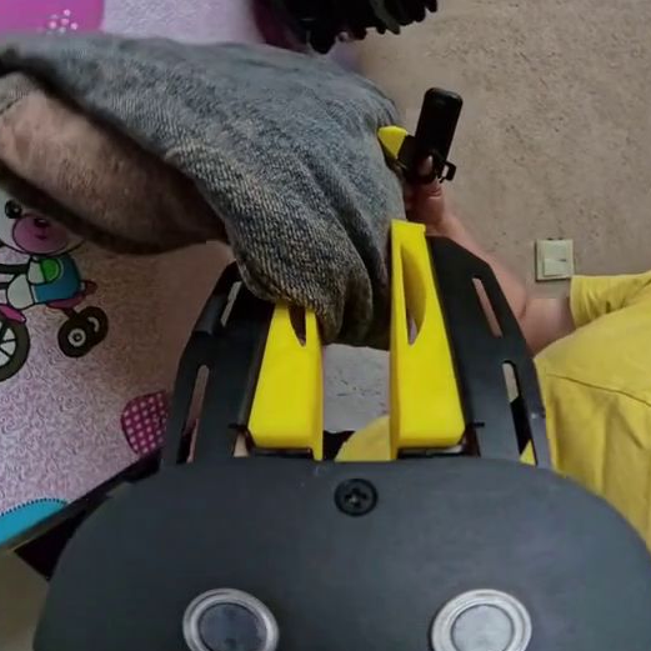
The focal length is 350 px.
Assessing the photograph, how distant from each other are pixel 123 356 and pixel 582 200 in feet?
3.429

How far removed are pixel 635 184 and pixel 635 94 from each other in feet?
0.922

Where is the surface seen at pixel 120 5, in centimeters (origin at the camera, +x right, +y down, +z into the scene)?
(-24.7, -32.1, 24.3)

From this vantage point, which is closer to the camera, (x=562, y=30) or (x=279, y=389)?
(x=279, y=389)

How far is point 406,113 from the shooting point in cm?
83.5

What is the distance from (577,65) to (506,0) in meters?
0.302

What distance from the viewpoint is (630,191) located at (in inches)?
26.97

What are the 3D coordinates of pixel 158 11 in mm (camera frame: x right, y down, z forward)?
(-232, -365, 295)

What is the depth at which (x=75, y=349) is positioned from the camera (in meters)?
0.288

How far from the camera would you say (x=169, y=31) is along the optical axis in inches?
12.70

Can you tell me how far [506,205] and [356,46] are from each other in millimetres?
661

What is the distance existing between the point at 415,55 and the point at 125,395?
1.049 metres

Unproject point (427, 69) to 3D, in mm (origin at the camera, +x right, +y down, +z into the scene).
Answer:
(279, -710, 778)

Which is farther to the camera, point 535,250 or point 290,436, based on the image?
point 535,250

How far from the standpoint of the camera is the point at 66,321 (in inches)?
10.92

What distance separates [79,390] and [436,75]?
1.045m

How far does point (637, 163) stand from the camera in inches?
25.72

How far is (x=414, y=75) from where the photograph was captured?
0.795 meters

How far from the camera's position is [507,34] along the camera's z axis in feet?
2.197

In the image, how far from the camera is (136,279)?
1.173ft

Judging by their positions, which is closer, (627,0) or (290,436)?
(290,436)
